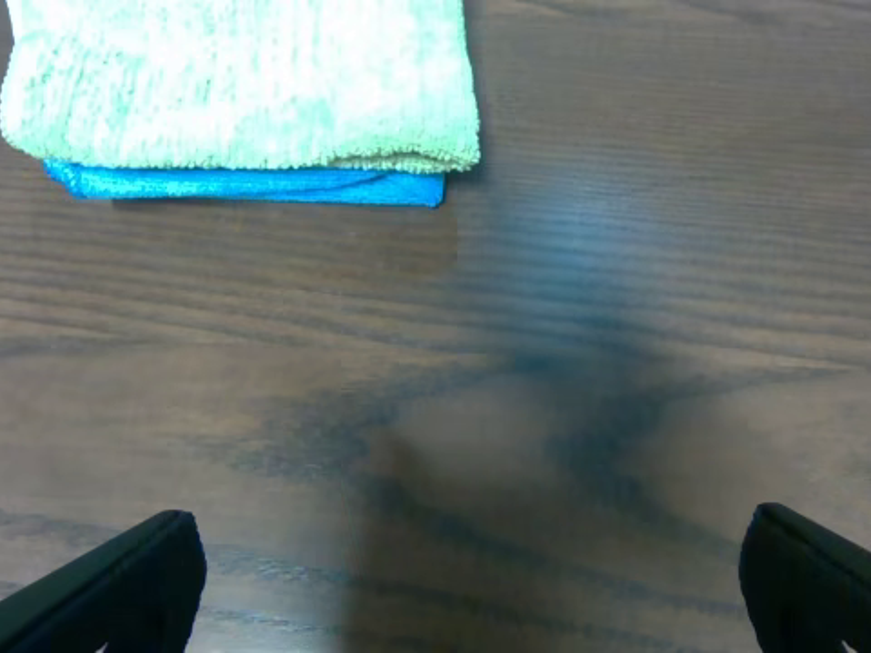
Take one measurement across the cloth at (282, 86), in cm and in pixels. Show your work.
Real size ≈ 15.1 cm
Edges: (4, 86), (472, 86)
Size in pixels = 472 - 4 = 468 px
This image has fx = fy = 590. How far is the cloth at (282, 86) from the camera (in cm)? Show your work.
Distance from the camera = focal length * real size / size in pixels = 590 * 15.1 / 468 = 19.0 cm
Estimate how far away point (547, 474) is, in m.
0.197
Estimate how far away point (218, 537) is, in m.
0.188
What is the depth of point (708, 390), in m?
0.209
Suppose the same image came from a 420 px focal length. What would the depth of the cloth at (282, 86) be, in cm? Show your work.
Distance from the camera = focal length * real size / size in pixels = 420 * 15.1 / 468 = 13.6 cm
